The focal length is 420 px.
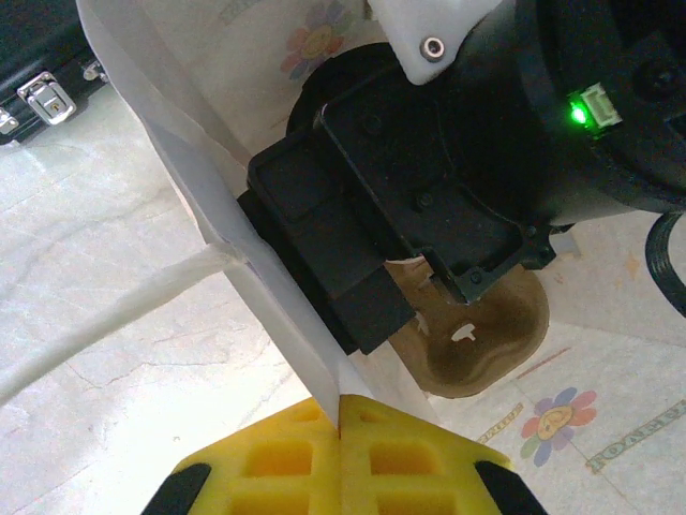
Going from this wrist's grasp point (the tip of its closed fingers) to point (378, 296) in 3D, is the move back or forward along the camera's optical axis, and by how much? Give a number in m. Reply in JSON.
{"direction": "forward", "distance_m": 0.031}

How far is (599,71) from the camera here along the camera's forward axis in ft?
0.219

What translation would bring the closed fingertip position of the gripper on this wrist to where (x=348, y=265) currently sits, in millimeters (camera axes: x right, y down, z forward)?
(3, -33, 24)

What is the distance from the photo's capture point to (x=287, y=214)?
113 mm

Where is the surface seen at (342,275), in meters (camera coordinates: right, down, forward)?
(0.002, 0.005, 0.117)

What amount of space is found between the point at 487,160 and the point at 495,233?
0.020m

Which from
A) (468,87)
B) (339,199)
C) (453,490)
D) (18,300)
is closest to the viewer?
(453,490)

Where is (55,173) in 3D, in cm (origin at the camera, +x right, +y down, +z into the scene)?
(-22.7, -6.9, 33.6)

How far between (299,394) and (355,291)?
0.721 feet

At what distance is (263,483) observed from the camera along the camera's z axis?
5.9 cm

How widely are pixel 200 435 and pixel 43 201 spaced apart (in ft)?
0.725

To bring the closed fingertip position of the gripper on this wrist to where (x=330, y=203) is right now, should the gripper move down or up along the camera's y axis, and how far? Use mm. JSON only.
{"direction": "up", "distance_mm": 50}

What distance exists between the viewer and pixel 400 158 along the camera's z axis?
104 mm

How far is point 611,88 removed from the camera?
6.6cm

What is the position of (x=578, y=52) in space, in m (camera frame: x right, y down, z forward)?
(0.040, -0.034, 0.069)

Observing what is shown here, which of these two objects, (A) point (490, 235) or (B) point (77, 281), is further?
(B) point (77, 281)

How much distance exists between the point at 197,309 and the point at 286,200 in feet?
0.778

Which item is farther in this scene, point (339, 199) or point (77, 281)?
point (77, 281)

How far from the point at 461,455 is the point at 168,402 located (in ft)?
0.951

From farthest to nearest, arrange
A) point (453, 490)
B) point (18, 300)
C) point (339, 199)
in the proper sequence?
point (18, 300) → point (339, 199) → point (453, 490)

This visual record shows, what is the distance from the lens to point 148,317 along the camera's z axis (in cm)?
31.9

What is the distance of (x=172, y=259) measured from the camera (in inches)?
13.03

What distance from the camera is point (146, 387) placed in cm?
30.7

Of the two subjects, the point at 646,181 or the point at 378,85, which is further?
the point at 378,85

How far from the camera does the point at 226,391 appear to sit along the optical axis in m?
0.313

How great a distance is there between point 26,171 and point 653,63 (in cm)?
40.5

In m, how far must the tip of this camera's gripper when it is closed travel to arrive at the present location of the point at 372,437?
0.023
